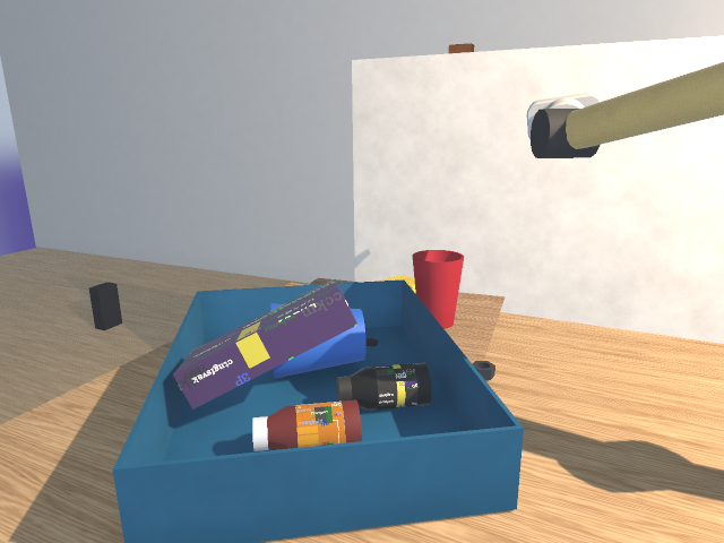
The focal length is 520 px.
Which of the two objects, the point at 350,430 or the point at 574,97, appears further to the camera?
the point at 574,97

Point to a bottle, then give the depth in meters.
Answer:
(308, 425), 0.471 meters

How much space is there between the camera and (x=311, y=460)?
382 millimetres

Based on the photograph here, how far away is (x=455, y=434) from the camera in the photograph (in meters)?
0.40

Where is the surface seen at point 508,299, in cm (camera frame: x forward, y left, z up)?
(116.9, -32.7, -6.2)

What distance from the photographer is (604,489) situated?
0.45 meters

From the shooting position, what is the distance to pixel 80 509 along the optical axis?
43.3 cm

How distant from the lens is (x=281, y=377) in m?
0.64

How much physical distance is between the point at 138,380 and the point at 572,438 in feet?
1.66

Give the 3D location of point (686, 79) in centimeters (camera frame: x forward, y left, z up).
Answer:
(47.2, -29.2, 17.3)

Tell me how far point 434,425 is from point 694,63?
82.1cm

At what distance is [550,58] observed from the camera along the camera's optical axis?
101.2 cm

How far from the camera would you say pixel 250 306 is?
754 millimetres

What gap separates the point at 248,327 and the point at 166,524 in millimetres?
213

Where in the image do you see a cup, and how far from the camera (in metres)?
[438,282], 0.762 metres

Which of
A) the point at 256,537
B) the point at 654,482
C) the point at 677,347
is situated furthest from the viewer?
the point at 677,347

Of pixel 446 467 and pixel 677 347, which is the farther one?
pixel 677 347

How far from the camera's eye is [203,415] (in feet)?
1.83

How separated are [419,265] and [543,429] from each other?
305mm

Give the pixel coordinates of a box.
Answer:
(264,344)
